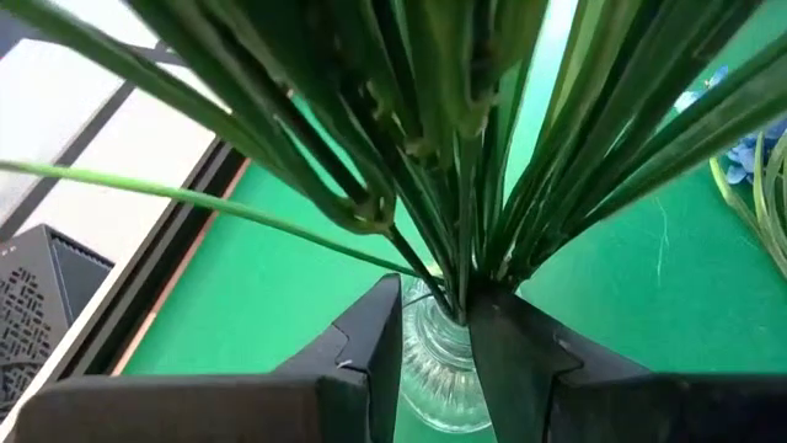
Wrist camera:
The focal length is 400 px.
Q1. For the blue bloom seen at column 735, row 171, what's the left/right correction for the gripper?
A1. right by 21.6 centimeters

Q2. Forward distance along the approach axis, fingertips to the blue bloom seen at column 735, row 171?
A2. 16.4 centimeters

